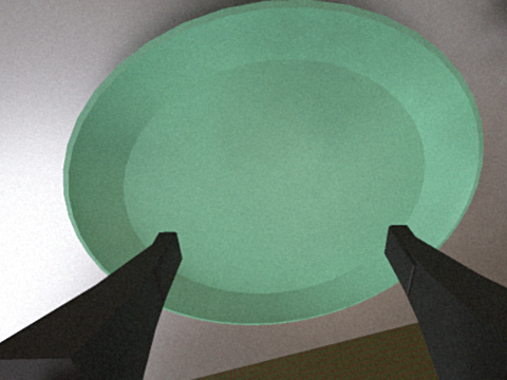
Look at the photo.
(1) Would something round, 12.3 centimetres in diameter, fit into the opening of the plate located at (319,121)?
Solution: Yes.
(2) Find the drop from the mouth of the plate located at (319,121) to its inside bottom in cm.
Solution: 1.3 centimetres.
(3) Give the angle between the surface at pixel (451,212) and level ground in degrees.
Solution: 38°.
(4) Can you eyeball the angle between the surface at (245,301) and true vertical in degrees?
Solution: 59°.
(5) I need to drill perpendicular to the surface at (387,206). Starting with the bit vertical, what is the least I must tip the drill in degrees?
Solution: 0°.
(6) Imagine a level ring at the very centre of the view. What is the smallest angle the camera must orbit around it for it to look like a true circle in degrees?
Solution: 39°.
